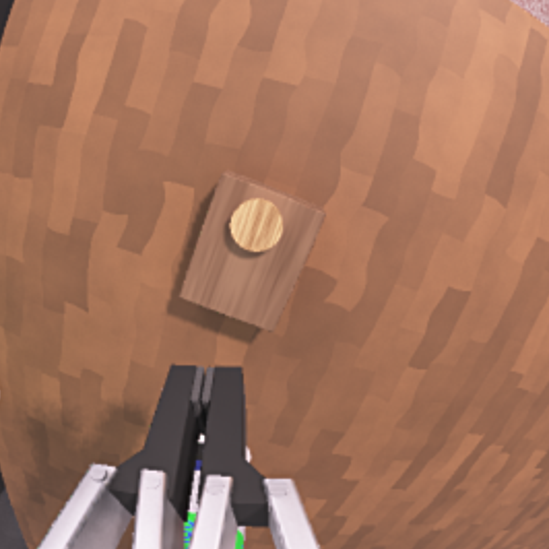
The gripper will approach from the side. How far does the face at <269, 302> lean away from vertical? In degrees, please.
90
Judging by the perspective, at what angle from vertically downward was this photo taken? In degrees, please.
19
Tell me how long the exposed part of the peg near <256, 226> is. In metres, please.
0.008
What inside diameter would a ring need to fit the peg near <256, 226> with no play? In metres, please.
0.027
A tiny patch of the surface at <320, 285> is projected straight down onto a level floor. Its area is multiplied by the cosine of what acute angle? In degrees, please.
0
